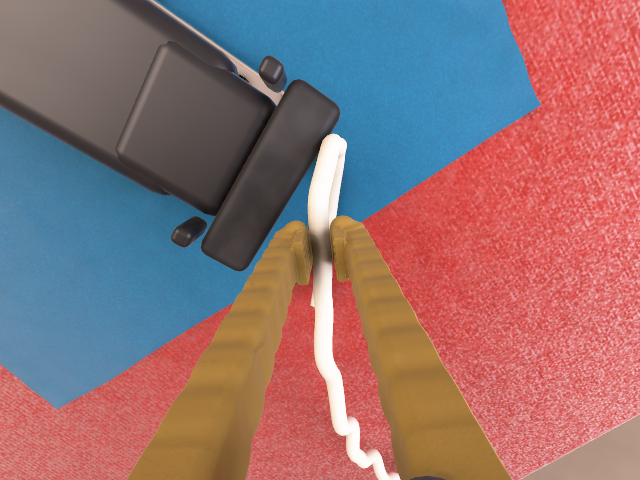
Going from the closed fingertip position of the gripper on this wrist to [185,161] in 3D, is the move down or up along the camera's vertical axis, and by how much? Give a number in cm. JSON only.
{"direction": "up", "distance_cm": 7.6}

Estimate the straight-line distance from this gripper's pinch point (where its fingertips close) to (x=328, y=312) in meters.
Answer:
0.057

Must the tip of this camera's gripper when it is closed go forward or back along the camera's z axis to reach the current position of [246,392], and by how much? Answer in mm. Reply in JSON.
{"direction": "back", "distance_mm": 141}

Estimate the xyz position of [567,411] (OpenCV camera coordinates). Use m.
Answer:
(0.434, 0.301, 0.516)

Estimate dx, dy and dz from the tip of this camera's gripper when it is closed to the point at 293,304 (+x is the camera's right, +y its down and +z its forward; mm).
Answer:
(-39, 89, 193)

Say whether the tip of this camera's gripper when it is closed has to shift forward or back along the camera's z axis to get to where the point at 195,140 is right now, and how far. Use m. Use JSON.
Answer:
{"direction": "forward", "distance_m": 0.031}

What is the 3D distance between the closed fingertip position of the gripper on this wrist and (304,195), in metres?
0.158

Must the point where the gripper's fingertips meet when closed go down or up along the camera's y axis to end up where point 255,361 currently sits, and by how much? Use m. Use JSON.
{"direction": "down", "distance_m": 0.038}

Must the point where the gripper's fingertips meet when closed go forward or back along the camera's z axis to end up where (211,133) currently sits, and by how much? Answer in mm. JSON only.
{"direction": "forward", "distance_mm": 30}

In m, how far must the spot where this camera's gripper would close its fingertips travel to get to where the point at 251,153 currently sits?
0.101

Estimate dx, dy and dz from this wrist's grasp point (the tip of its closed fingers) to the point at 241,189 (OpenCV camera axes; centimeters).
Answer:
(-7.0, -4.8, 2.5)

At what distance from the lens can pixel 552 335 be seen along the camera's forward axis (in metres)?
0.465

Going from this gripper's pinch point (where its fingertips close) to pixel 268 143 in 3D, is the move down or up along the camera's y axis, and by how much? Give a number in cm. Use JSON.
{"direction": "up", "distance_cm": 8.5}

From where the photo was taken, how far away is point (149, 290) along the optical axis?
40.9 centimetres

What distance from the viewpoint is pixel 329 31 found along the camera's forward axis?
0.324m

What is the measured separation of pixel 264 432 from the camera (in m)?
0.500

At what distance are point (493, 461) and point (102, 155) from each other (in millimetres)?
338

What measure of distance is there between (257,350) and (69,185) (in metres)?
0.396

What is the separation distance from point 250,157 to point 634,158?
0.489 metres

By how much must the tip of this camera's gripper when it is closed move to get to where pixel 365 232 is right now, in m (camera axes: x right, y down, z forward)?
(0.031, -0.009, -0.029)
